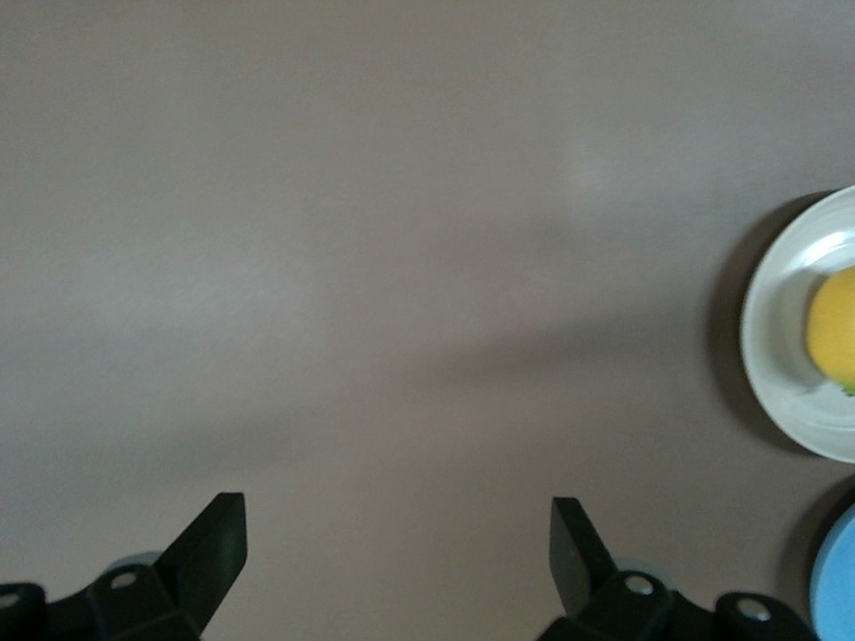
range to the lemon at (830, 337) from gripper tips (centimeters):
32.2
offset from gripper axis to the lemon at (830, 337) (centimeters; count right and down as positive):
[26.9, -4.0]
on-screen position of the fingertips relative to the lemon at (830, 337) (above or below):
below
